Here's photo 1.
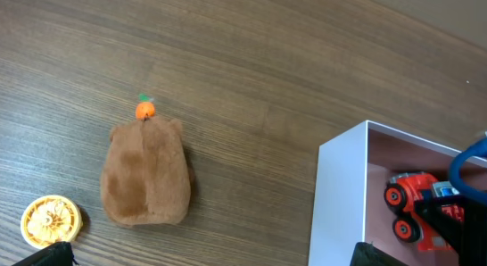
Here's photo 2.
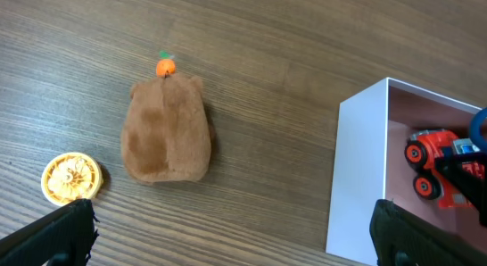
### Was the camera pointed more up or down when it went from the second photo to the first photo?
up

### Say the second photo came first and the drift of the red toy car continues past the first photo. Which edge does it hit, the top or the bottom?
the bottom

